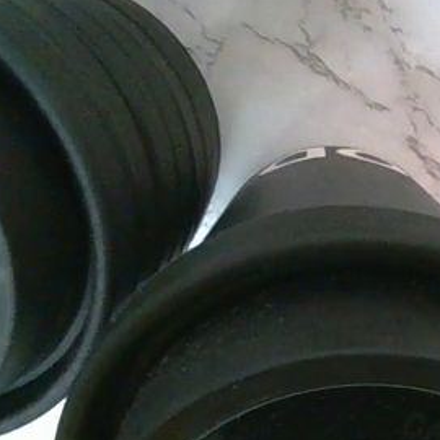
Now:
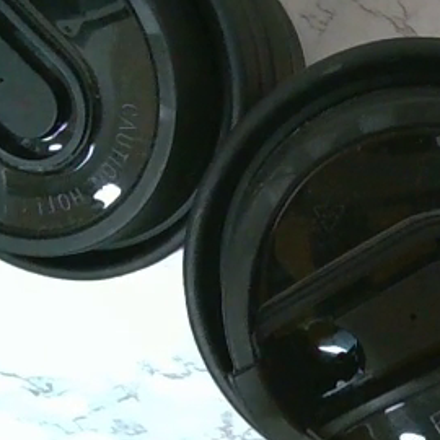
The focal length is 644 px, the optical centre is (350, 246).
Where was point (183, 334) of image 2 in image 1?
hidden
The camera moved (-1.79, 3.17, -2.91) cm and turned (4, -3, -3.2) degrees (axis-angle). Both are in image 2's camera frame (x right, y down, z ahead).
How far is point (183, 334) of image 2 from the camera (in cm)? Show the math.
Match in image 1: hidden, so can't triangulate
Estimated depth ≈ 24.3 cm
